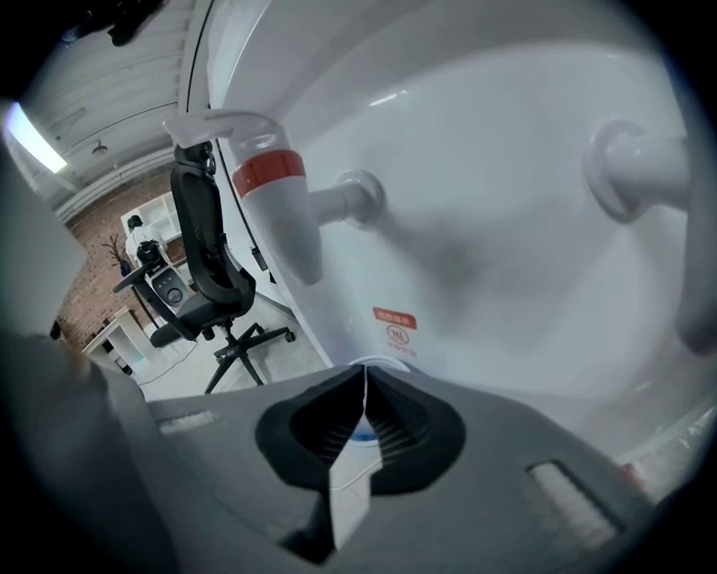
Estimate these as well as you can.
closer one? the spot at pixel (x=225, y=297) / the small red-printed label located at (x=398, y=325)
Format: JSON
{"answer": "small red-printed label located at (x=398, y=325)"}
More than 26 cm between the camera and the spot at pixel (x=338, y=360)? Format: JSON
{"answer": false}
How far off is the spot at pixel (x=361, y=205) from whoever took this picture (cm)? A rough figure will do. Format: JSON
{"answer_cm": 8}
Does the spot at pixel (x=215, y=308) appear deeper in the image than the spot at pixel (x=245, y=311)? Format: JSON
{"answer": false}
